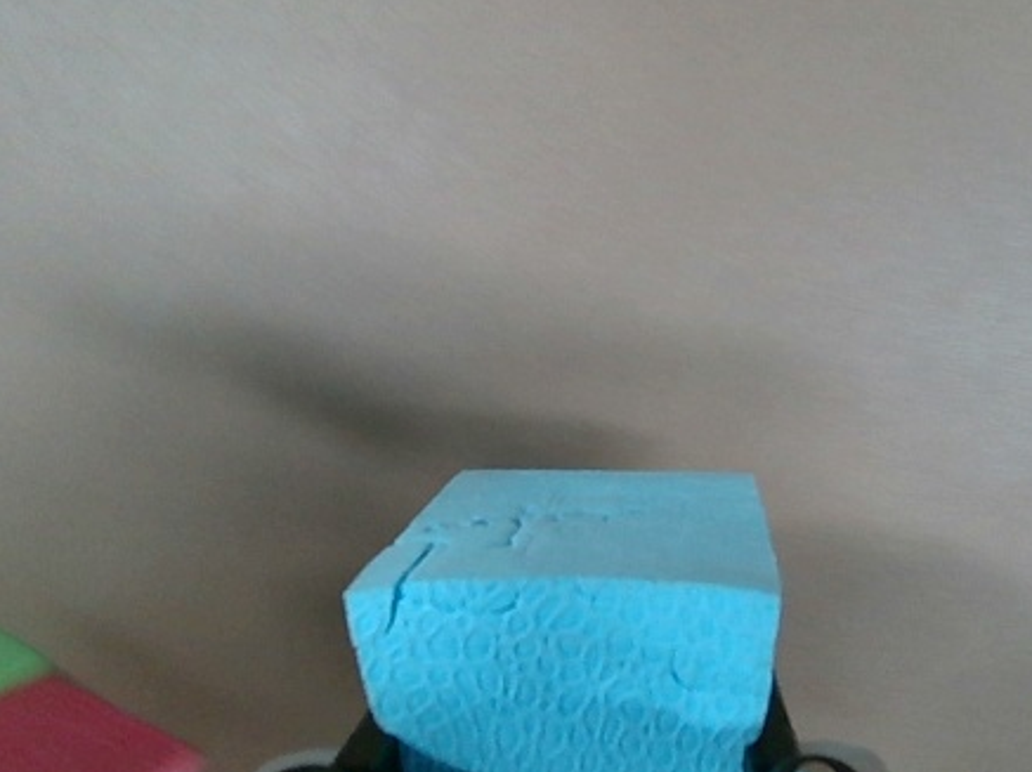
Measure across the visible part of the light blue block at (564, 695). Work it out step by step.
True size ≈ 5.4 cm
Endpoints: (370, 697), (769, 693)
Apparent size = √((769 - 370)² + (697 - 693)²) = 399 px
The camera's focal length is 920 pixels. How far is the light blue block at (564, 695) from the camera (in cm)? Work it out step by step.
Distance = focal length × true size / apparent size = 920 × 5.4 / 399 = 12.5 cm
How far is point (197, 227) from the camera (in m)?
0.277
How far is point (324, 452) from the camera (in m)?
0.271
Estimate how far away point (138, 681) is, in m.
0.280
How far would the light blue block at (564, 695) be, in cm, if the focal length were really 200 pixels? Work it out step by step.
Distance = focal length × true size / apparent size = 200 × 5.4 / 399 = 2.7 cm
